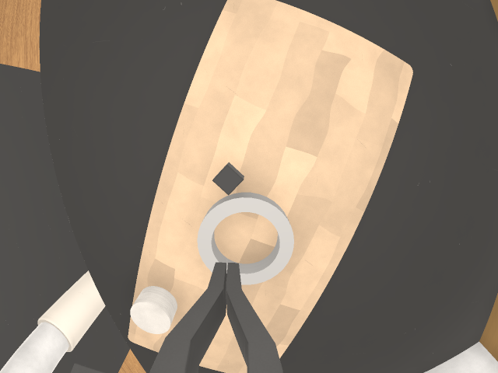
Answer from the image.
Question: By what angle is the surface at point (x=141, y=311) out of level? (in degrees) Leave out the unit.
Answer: 0

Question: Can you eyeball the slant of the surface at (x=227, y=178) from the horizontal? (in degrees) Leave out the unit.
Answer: 0

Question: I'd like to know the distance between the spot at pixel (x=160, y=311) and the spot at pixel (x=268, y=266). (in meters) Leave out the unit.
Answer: 0.149

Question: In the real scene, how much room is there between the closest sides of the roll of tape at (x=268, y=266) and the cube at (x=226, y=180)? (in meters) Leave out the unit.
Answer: 0.004

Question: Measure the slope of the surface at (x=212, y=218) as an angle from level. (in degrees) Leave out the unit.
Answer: 1

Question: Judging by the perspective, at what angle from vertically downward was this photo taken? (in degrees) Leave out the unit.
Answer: 12

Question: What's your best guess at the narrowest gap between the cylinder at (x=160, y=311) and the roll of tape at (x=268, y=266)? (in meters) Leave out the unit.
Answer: 0.083

